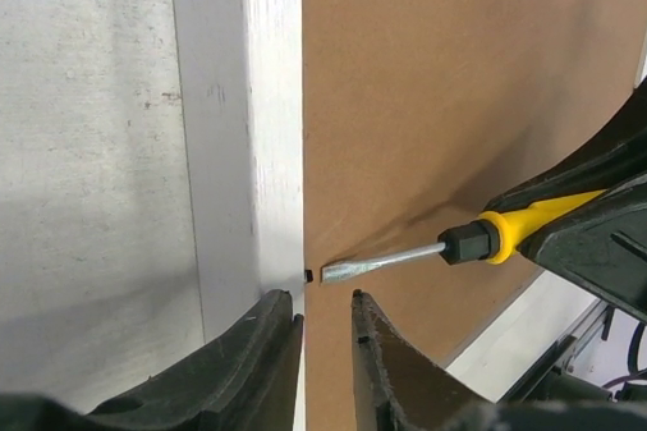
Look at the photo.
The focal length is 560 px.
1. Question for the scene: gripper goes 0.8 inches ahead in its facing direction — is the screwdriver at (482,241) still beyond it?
yes
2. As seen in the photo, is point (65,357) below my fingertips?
yes
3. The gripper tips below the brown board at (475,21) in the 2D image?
yes
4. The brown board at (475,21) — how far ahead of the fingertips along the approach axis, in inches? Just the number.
4.4
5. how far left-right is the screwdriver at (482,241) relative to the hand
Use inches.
right 2.3
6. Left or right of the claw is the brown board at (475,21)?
right
